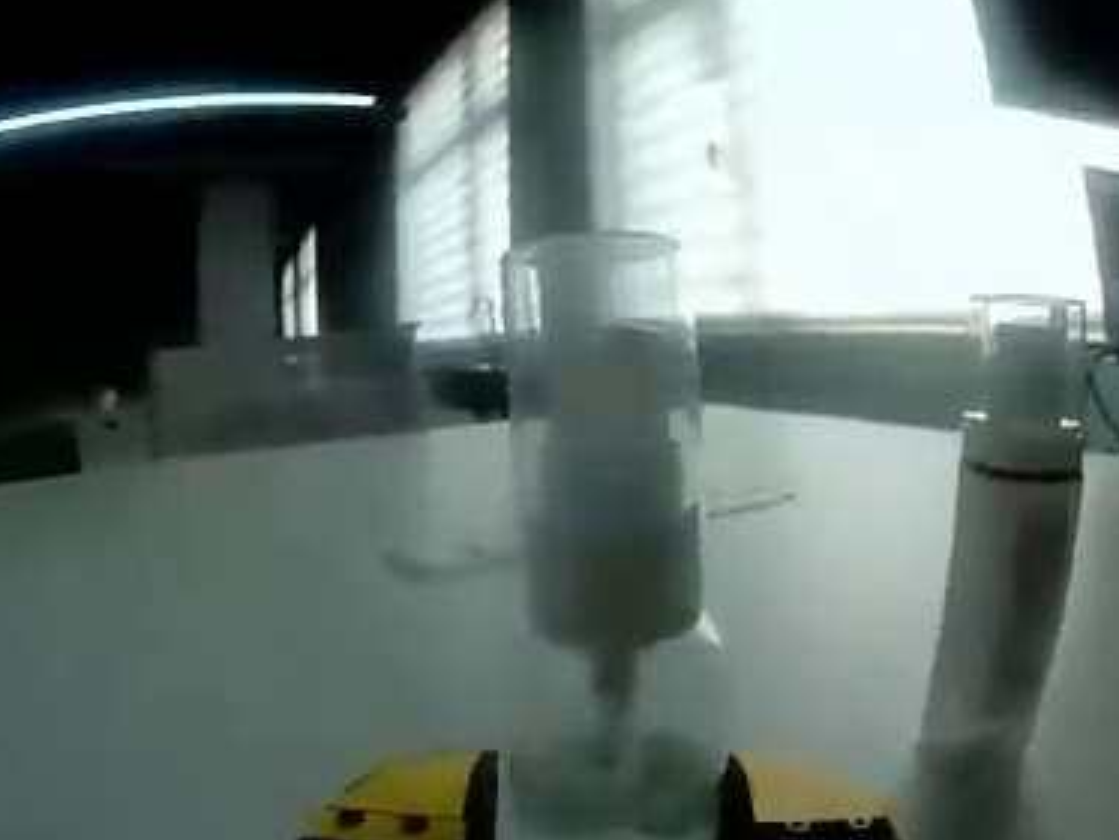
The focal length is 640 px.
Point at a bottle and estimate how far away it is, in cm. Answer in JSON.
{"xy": [616, 757], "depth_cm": 8.5}
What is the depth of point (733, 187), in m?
1.57
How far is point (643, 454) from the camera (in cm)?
7.9
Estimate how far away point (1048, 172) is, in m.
0.84
